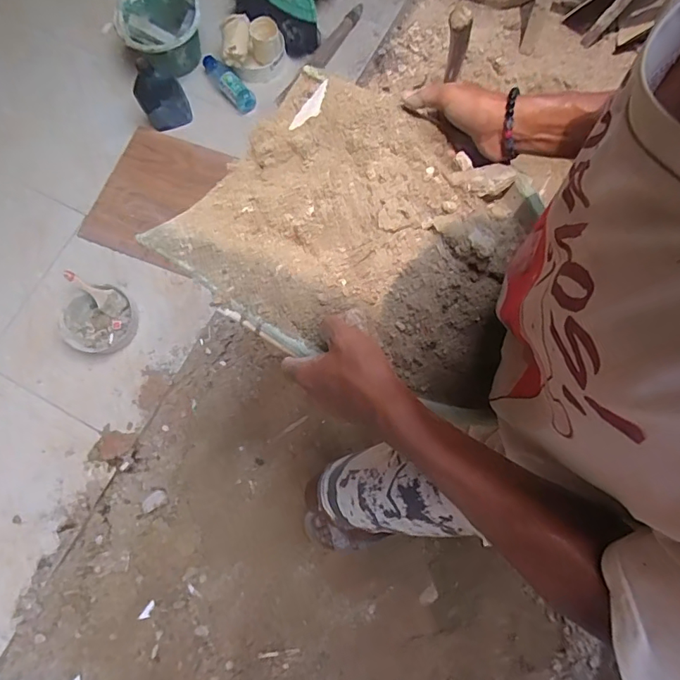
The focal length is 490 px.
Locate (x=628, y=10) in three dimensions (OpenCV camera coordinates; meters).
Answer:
(0.788, -0.900, 1.352)

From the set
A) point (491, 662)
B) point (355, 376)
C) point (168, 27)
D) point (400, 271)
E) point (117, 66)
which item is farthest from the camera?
point (117, 66)

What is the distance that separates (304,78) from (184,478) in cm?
100.2

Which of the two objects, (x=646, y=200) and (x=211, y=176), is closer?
(x=646, y=200)

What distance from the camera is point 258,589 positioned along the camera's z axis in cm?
119.1

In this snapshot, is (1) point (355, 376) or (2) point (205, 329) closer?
(1) point (355, 376)

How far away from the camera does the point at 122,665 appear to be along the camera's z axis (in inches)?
44.55

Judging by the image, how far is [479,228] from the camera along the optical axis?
506 mm

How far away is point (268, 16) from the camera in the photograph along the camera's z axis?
1379mm

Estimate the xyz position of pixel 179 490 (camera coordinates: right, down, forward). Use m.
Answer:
(-0.402, 0.378, 1.242)

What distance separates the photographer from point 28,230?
1420 millimetres

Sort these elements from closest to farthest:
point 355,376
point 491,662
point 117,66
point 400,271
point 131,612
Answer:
point 355,376 < point 400,271 < point 491,662 < point 131,612 < point 117,66

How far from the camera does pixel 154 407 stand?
4.085 feet

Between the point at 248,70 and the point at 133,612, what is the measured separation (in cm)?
144.9

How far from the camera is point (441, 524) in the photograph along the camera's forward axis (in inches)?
23.66

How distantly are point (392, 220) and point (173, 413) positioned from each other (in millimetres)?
967

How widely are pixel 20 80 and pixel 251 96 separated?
0.679 metres

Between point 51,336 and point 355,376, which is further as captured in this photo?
point 51,336

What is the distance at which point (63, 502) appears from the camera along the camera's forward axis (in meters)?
1.175

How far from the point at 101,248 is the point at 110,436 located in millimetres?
511

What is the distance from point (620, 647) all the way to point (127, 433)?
1175 millimetres

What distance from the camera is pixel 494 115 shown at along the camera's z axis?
0.481 metres

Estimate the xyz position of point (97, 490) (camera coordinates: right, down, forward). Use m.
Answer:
(-0.583, 0.362, 1.189)
